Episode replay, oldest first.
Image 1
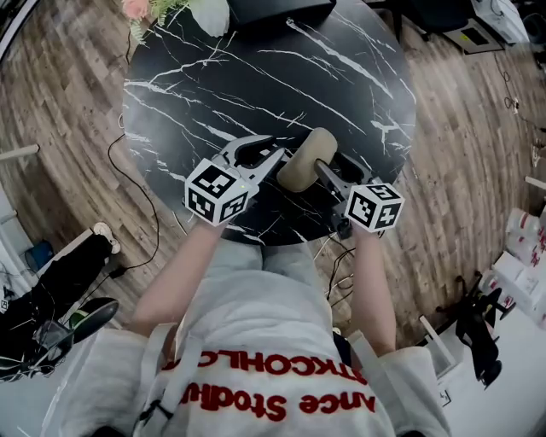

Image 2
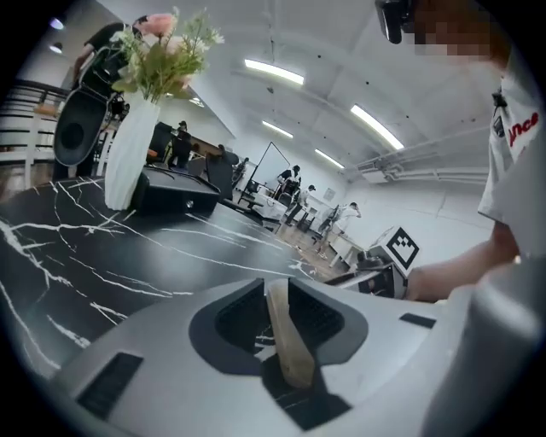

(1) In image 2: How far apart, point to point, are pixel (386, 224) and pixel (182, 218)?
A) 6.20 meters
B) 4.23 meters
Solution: B)
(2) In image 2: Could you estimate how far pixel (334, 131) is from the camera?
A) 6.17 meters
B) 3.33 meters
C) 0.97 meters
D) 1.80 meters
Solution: B)
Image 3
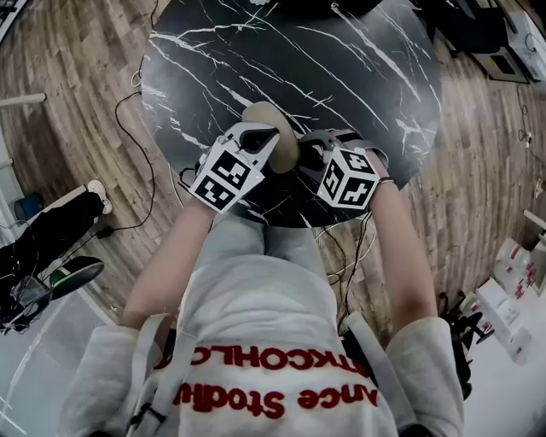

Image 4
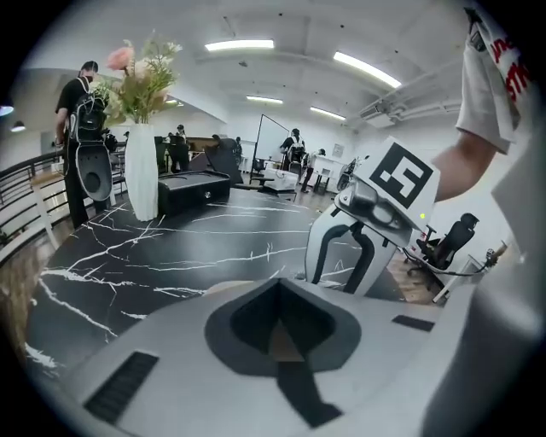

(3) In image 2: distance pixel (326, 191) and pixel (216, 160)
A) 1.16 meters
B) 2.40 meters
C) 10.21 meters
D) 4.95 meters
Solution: D)
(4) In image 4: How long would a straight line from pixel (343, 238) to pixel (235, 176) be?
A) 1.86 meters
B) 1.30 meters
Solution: B)
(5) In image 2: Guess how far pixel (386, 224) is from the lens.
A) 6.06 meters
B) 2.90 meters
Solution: B)
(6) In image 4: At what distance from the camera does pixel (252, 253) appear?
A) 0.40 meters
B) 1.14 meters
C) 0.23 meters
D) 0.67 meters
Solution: C)
